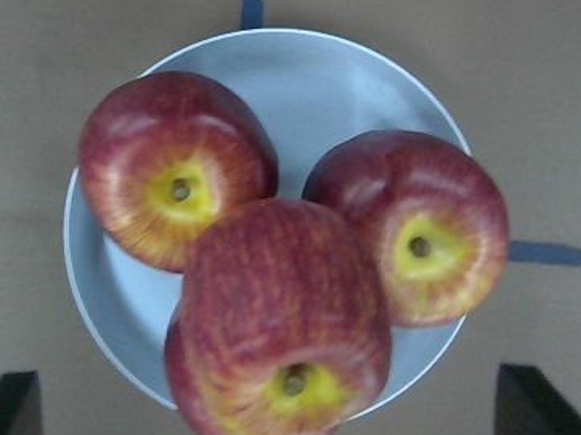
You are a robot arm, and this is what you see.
- Is the tool tip left of the plate at 318,89?
a. Yes
b. No
- a. Yes
- How far do you have to raise or lower the gripper, in its own frame, to point straight at the plate at 318,89?
a. down by 55 mm
b. up by 55 mm
- b. up by 55 mm
- The plate at 318,89: still ahead of the fingertips after they advance 400 mm in the direction they face?
a. No
b. Yes
- a. No
